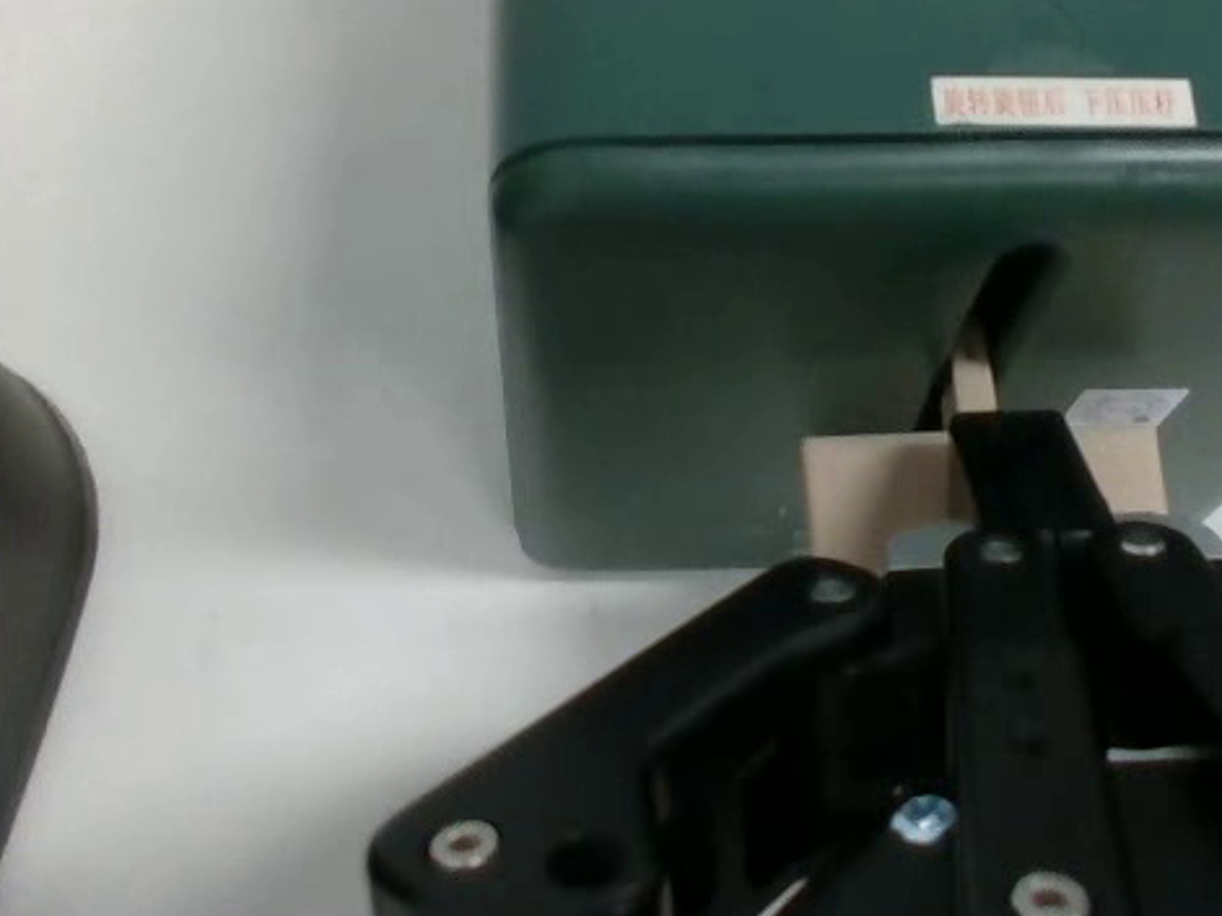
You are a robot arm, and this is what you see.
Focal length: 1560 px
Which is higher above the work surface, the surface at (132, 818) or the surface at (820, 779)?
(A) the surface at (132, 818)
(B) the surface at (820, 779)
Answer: B
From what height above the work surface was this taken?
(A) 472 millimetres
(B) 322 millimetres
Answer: B
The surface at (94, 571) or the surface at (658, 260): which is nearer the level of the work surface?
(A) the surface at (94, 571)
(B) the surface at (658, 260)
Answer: A
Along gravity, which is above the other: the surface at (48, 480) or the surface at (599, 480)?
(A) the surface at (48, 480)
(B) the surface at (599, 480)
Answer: B
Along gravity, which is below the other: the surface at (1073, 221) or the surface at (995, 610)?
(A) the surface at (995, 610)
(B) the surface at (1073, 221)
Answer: B
